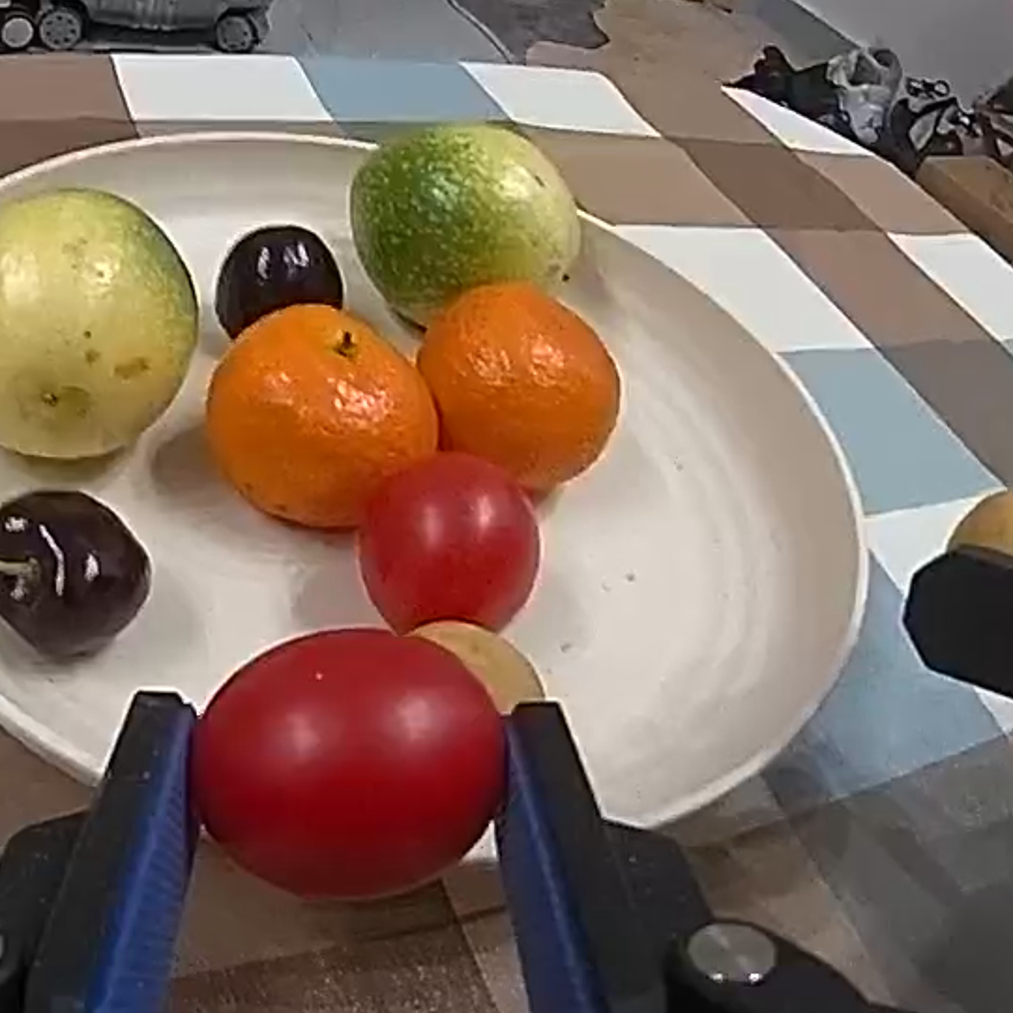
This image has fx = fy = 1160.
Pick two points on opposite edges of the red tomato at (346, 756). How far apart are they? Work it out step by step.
Physical size ~ 3.0 cm
Opposite edges: (346, 630), (346, 897)
Size in pixels = 897 - 630 = 267 px
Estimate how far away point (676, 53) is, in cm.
219.1
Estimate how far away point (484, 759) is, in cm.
12.1
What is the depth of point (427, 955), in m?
0.18
